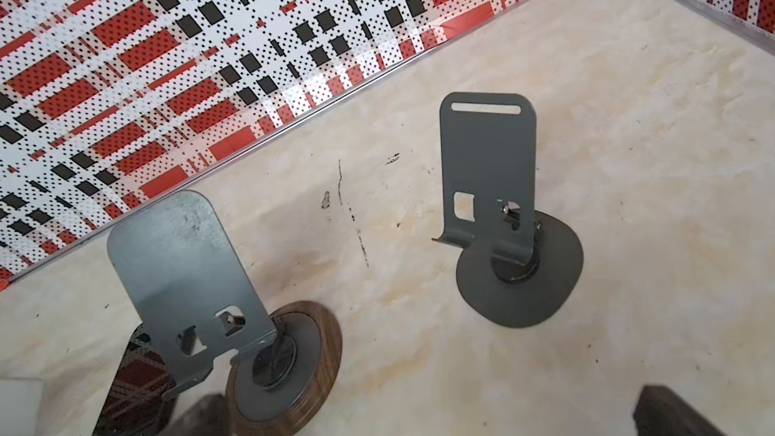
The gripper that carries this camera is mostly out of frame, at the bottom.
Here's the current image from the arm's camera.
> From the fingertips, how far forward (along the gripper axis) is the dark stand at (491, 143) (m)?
0.147 m
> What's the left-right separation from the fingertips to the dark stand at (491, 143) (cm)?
right: 3.3 cm
